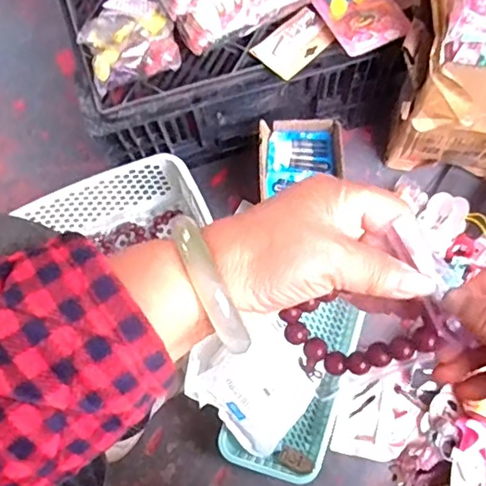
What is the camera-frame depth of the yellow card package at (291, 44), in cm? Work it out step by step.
Edges: (266, 67), (323, 22)
Actual span parallel to the image plane ≈ 8.2 cm
Span in pixels = √((323 − 266)² + (67 − 22)²) = 73 px
Focal length ≈ 560 px
Depth = focal length × actual span / span in pixels = 560 × 8.2 / 73 = 62.9 cm
